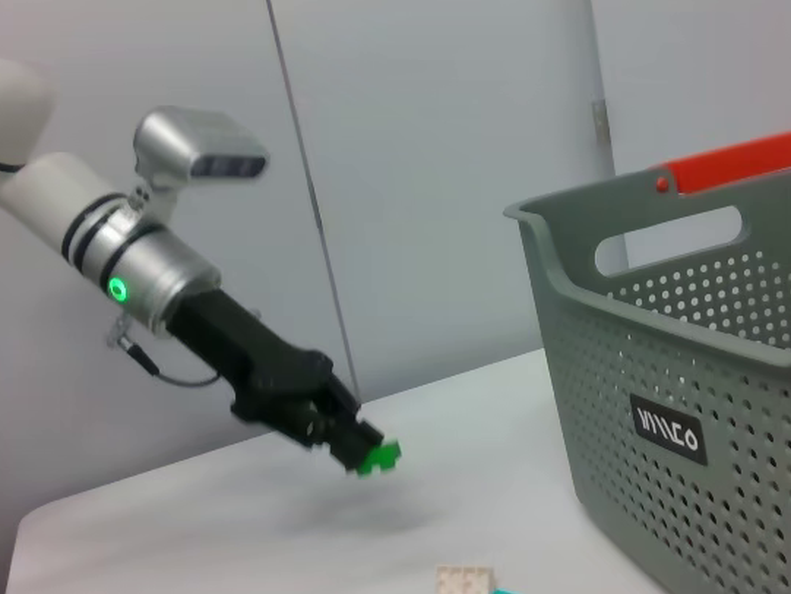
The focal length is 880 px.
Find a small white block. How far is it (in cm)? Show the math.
Location: (456, 583)
Edges: (436, 582), (493, 582)
Span in pixels = 493 − 436 = 57 px
Physical span ≈ 3.4 cm
Distance = focal length × physical span / span in pixels = 880 × 3.4 / 57 = 52.5 cm
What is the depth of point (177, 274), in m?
0.571
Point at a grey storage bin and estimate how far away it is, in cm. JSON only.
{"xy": [704, 365], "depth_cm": 36.5}
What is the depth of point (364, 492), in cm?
66.4
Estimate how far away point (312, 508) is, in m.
0.658
